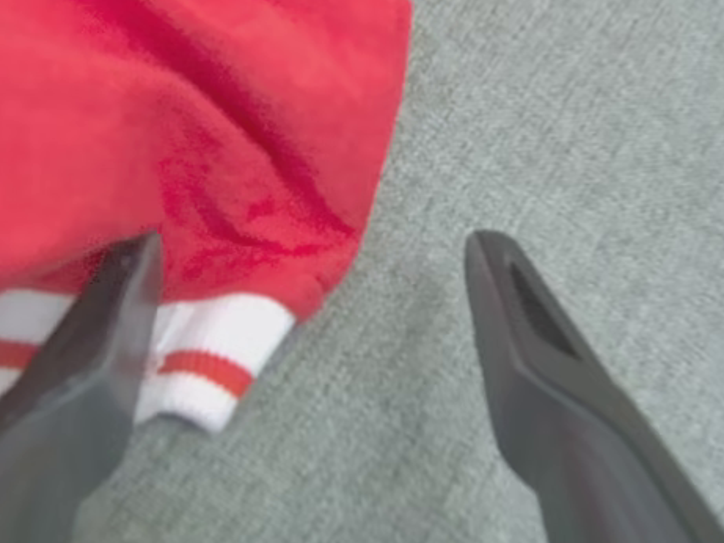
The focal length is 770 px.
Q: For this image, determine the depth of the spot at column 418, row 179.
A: The spot at column 418, row 179 sits 12.4 cm from the camera.
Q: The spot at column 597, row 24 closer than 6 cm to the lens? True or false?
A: False.
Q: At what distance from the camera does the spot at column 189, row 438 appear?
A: The camera sees the spot at column 189, row 438 at a depth of 10.2 cm.
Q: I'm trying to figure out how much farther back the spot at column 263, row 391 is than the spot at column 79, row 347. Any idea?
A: The distance from the camera to the spot at column 263, row 391 minus the distance to the spot at column 79, row 347 comes out to 2.7 cm.
